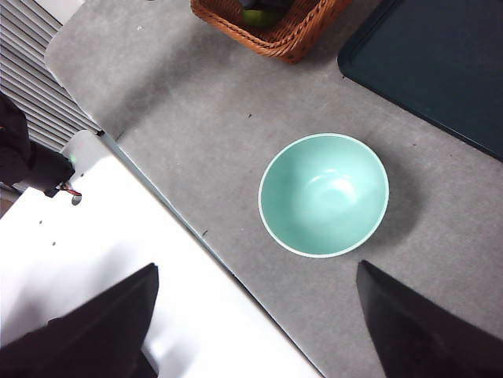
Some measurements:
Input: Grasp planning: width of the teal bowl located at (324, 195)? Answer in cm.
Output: I'd say 11.9 cm.
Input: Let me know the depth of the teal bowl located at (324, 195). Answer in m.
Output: 0.374 m, roughly.
